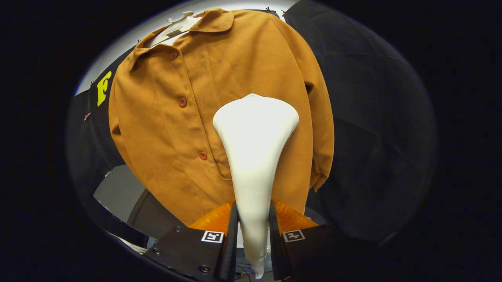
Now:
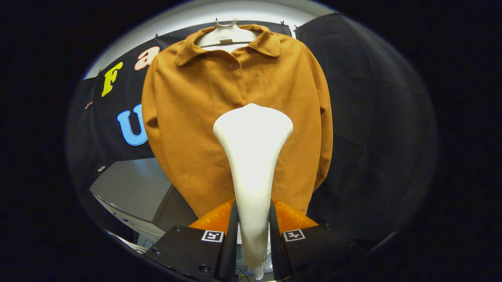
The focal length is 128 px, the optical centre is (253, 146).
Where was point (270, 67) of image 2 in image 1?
[218, 44]
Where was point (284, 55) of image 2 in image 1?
[239, 28]
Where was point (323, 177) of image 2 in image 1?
[325, 177]
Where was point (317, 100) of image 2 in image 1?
[299, 73]
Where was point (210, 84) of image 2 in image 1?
[153, 80]
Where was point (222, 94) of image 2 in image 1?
[164, 89]
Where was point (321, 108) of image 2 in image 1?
[307, 83]
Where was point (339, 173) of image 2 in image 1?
[348, 167]
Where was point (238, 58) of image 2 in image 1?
[179, 45]
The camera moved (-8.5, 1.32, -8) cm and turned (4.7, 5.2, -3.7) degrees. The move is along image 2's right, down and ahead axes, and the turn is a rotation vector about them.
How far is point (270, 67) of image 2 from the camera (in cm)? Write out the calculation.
Same point in image 1: (218, 44)
Lens distortion: too large to triangulate
Depth ≈ 20.9 cm
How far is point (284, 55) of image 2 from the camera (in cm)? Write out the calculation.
Same point in image 1: (239, 28)
Lens distortion: too large to triangulate
Depth ≈ 20.1 cm
